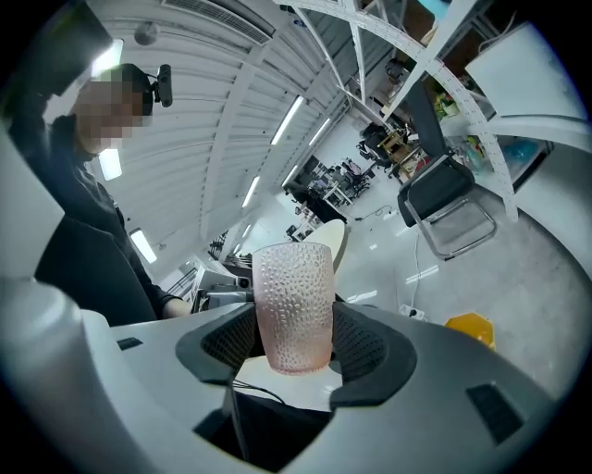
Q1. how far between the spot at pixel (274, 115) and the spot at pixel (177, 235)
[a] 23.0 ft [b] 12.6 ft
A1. [b] 12.6 ft

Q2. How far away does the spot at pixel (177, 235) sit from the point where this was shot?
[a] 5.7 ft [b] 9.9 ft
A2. [b] 9.9 ft

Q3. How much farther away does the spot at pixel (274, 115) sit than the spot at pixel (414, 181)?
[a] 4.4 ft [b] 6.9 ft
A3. [b] 6.9 ft

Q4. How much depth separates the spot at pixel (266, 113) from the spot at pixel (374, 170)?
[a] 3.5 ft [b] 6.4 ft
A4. [b] 6.4 ft

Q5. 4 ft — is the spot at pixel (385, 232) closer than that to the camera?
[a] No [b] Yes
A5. [a] No

